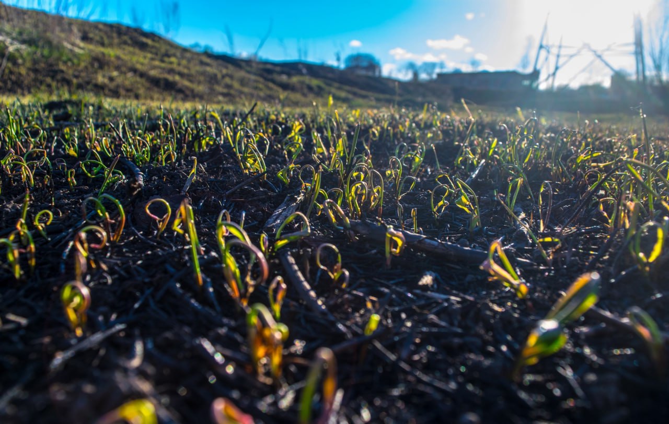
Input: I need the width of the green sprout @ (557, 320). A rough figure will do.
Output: From the image, the width of the green sprout @ (557, 320) is estimated at 10 mm.
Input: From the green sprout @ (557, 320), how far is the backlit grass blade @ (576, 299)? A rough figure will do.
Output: Taking depth into account, the green sprout @ (557, 320) and the backlit grass blade @ (576, 299) are 12 mm apart.
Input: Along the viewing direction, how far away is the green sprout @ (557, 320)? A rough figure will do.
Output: The depth at the green sprout @ (557, 320) is 143 mm.
